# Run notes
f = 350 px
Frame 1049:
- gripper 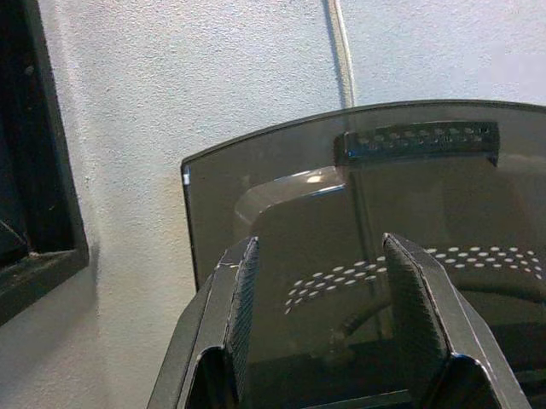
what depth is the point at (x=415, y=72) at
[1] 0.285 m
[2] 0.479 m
[2] 0.479 m

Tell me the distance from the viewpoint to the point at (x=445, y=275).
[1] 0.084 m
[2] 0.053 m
[1] 0.084 m

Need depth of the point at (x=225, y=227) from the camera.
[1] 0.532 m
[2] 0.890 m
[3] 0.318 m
[3] 0.318 m

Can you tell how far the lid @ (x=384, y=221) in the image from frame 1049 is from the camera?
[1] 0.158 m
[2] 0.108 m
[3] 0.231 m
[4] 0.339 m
[4] 0.339 m

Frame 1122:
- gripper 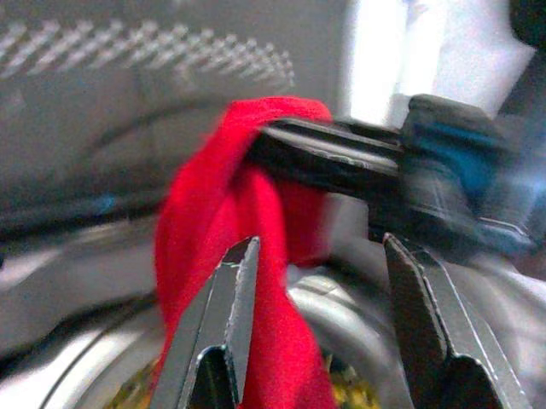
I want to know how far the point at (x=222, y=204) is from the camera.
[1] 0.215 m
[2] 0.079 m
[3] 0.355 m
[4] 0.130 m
[4] 0.130 m

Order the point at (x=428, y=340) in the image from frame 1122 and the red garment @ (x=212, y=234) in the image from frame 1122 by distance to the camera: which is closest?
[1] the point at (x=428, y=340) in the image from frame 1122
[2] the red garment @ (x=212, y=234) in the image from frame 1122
[1] the point at (x=428, y=340) in the image from frame 1122

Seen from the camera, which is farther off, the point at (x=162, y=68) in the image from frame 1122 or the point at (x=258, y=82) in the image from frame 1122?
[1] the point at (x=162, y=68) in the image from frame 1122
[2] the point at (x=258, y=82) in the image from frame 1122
[2] the point at (x=258, y=82) in the image from frame 1122

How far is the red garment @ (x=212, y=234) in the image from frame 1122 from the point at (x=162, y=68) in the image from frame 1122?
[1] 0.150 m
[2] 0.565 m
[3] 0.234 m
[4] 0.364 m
[3] 0.234 m

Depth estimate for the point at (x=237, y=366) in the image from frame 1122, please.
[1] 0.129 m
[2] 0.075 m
[2] 0.075 m

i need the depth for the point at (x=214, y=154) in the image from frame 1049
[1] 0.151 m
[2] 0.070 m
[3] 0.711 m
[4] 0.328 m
[4] 0.328 m

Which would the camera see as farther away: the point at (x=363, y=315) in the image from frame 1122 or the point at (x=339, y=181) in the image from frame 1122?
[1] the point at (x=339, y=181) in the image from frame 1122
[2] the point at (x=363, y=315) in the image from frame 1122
[2] the point at (x=363, y=315) in the image from frame 1122

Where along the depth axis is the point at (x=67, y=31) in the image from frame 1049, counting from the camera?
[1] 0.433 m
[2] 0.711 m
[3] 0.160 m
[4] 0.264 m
[1] 0.433 m

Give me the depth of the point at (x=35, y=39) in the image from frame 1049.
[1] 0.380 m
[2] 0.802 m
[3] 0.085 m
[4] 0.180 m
[1] 0.380 m

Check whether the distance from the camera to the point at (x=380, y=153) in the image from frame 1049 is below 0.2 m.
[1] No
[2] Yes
[1] No

